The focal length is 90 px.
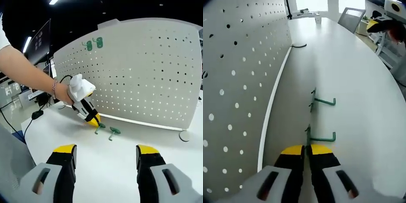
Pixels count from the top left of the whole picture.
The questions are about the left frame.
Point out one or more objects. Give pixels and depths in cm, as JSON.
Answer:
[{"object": "pegboard", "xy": [142, 72], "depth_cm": 24.6}]

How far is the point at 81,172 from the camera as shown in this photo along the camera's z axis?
0.172 meters

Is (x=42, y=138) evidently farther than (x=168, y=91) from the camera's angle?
Yes

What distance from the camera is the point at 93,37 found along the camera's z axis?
282 mm

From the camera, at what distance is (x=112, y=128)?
0.991 ft

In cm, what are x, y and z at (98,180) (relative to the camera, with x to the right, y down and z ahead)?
(-1.0, 18.4, 14.7)

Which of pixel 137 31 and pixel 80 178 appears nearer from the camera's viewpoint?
pixel 80 178

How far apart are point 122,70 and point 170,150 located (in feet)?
0.983

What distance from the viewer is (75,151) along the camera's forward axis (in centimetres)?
9.2

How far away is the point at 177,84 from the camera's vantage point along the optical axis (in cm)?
19.1

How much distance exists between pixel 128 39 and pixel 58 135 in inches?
17.10

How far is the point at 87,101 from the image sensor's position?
335mm

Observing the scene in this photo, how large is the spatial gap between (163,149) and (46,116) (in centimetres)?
61.3

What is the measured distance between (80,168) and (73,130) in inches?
7.06

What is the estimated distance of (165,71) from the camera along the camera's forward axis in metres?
0.204

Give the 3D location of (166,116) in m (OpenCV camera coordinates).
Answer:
(0.224, 0.049, 0.248)

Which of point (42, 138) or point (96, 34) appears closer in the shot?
point (96, 34)

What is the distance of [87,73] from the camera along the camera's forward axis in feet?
1.226
